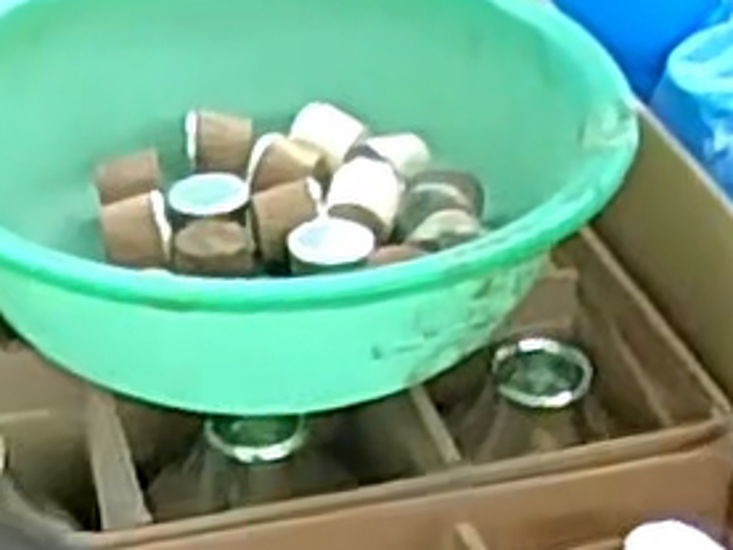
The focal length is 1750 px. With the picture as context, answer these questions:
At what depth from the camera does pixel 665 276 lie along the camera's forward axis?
0.895 m

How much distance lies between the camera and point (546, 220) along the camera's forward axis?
0.769 m

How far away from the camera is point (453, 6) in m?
0.987

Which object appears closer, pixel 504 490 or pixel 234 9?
pixel 504 490

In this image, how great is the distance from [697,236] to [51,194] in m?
0.333

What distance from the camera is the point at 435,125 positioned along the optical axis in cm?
100.9

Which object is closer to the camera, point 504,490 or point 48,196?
point 504,490

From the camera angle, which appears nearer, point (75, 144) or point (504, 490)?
point (504, 490)

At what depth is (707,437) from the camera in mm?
808

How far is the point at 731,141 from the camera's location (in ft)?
3.082

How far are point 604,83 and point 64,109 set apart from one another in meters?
0.302

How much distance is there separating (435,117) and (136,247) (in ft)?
0.681

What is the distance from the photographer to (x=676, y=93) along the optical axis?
98.5cm

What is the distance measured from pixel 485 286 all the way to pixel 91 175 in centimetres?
26.9

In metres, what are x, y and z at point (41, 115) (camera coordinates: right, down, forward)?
(-0.180, -0.089, 0.957)

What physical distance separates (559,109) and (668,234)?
3.28 inches

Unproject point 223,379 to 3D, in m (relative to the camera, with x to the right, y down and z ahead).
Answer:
(-0.067, 0.049, 0.812)

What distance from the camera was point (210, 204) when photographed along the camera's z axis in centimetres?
92.6

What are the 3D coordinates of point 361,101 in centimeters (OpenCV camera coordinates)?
(-0.3, -10.0, 100.6)

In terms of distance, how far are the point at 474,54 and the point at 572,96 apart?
0.376 ft

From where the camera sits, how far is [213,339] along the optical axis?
2.651 feet

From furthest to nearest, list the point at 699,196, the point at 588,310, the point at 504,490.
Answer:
the point at 588,310 → the point at 699,196 → the point at 504,490

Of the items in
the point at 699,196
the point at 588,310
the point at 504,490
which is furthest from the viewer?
the point at 588,310
